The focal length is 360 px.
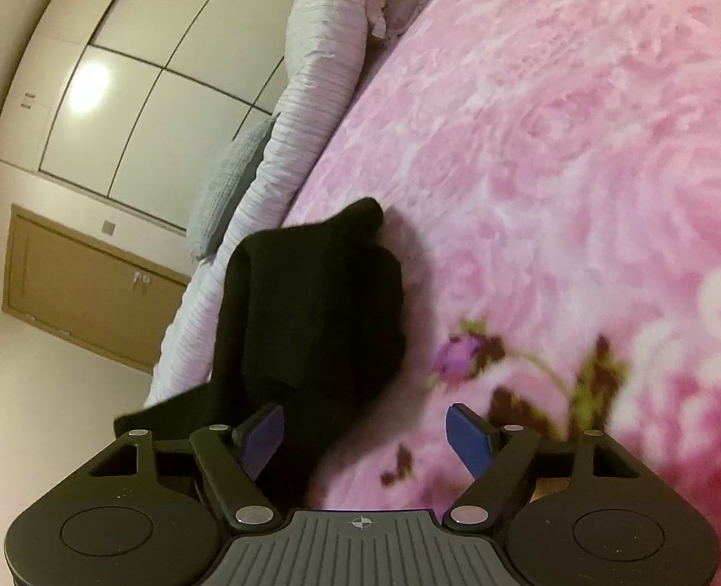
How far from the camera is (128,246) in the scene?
2030mm

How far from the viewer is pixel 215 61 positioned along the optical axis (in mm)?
1706

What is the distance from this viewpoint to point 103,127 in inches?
65.51

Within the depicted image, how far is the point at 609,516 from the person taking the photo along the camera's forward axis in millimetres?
46

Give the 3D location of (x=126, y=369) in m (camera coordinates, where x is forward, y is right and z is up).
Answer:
(2.322, -1.781, -0.547)

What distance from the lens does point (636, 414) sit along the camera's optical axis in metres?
0.092

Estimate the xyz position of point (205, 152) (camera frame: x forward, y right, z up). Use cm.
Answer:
(194.0, -92.0, 85.8)

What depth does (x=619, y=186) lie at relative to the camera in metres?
0.131

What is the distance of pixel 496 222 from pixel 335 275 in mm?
101

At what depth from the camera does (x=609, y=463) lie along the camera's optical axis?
0.068 meters

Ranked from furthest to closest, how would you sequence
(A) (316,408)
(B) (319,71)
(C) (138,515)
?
(B) (319,71) > (A) (316,408) > (C) (138,515)

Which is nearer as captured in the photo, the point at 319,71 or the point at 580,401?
the point at 580,401

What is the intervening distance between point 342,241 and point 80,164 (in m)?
2.434

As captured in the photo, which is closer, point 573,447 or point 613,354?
point 573,447

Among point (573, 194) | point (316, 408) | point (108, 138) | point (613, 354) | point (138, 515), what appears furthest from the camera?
point (108, 138)

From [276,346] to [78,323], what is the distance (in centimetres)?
274.8

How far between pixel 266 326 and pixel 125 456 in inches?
6.95

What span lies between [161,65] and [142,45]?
0.214 metres

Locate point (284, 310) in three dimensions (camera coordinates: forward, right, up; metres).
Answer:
(0.237, -0.050, -0.011)

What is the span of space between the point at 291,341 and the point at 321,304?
0.031 metres

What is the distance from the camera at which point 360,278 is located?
0.224 m

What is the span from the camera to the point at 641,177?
120 mm

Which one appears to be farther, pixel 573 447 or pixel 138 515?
pixel 573 447
